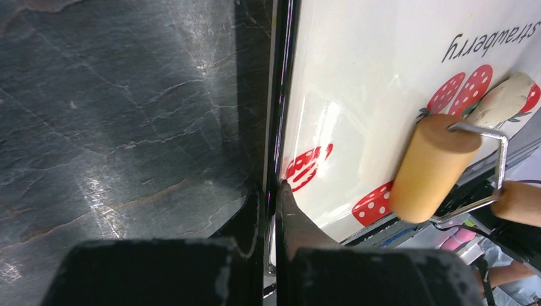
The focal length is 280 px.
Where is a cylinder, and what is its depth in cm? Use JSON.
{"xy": [442, 149], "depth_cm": 18.6}
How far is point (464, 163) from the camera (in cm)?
19.3
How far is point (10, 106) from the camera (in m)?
0.07
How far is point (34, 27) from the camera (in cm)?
6.3
